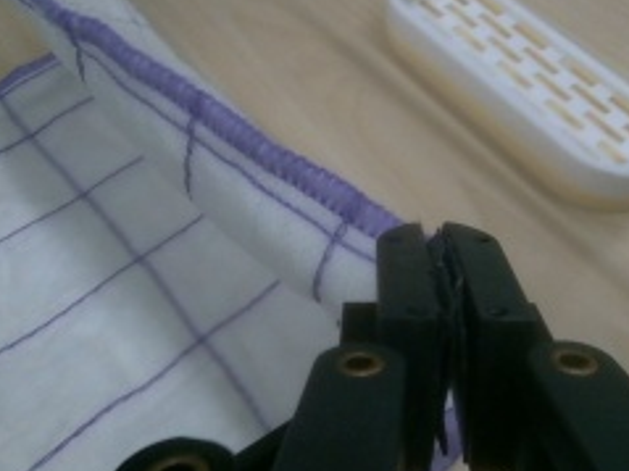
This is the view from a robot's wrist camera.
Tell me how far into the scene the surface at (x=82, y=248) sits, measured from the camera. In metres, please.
~0.23 metres
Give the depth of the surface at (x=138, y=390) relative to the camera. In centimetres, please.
~20 centimetres
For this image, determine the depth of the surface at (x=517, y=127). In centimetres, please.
~24 centimetres
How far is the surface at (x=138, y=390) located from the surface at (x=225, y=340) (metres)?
~0.03 metres
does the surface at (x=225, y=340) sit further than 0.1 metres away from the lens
yes
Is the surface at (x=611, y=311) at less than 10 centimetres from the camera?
no
